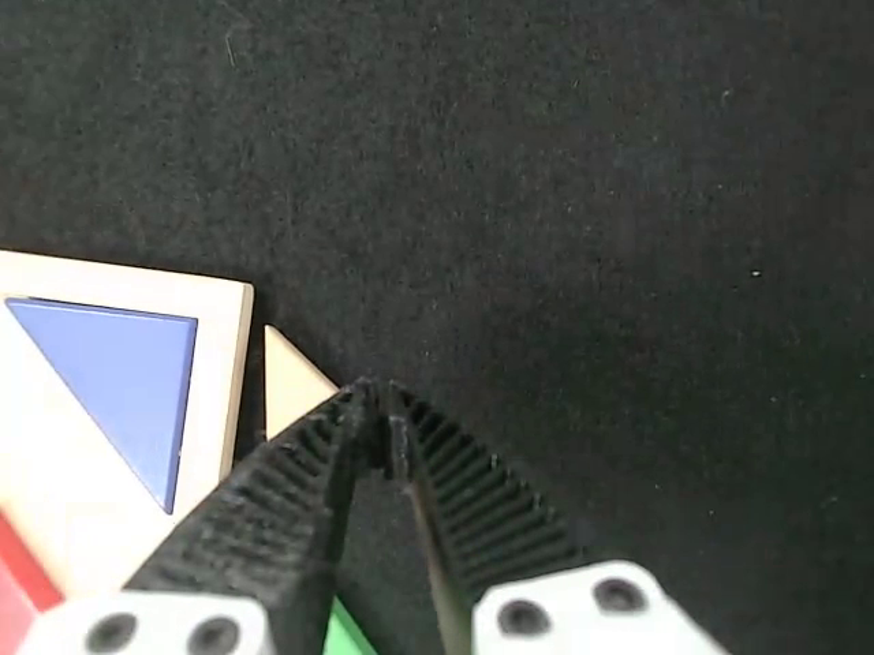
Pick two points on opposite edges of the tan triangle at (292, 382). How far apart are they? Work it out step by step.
Physical size ≈ 1.6 cm
Opposite edges: (265, 382), (331, 382)
Size in pixels = 331 - 265 = 66 px
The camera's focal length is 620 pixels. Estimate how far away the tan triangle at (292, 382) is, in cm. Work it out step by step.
Distance from the camera = focal length · physical size / size in pixels = 620 · 1.6 / 66 = 15.0 cm
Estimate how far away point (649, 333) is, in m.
0.160
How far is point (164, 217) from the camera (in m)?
0.165
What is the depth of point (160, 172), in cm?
16.5
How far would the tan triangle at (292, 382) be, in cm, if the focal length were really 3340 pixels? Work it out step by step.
Distance from the camera = focal length · physical size / size in pixels = 3340 · 1.6 / 66 = 81.0 cm
